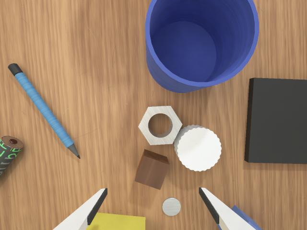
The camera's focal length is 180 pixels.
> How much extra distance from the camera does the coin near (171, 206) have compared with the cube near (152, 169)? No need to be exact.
3 centimeters
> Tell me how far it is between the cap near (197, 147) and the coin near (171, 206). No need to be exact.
8 centimeters
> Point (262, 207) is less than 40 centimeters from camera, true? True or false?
True
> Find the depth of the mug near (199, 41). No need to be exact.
20 centimeters
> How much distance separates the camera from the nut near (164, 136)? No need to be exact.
19 centimeters
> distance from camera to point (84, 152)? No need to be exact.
20 centimeters
